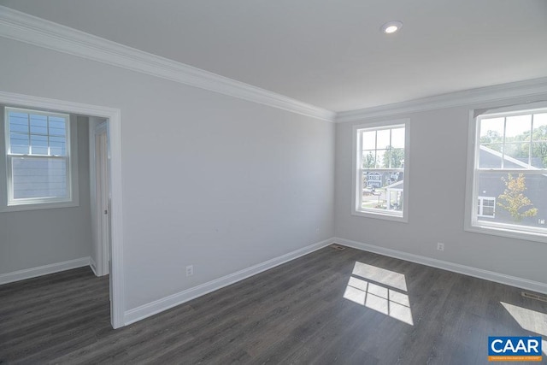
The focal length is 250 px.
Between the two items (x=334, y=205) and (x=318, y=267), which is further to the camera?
(x=334, y=205)

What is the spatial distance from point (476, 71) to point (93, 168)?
17.0 feet

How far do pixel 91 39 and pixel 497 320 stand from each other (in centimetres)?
469

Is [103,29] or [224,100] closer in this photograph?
[103,29]

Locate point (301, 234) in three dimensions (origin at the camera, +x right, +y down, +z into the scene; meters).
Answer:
(0.50, 0.94, 4.50)

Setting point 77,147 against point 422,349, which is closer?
point 422,349

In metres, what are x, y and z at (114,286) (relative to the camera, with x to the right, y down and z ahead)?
(-1.53, 1.00, 2.41)

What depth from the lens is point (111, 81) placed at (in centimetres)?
235

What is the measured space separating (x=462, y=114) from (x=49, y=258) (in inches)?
254

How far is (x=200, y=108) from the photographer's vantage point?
2.99 meters

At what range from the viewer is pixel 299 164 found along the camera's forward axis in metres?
4.41

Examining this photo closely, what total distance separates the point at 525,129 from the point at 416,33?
8.24 ft

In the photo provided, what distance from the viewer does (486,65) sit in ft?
9.00

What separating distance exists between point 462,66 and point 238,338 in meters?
3.65

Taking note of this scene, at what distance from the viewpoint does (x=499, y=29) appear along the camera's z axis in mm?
2043

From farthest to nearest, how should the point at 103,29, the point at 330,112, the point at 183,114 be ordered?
the point at 330,112 → the point at 183,114 → the point at 103,29

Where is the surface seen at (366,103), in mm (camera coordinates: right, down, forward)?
(1585, -1358, 4281)

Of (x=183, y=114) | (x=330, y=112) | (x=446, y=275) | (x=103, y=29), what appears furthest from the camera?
(x=330, y=112)

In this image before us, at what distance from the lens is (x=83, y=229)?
3.99 meters

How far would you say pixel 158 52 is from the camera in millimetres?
2453

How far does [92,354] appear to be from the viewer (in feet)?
6.84

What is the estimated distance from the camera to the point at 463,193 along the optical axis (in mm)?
3711

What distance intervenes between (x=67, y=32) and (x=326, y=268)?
4.06 meters
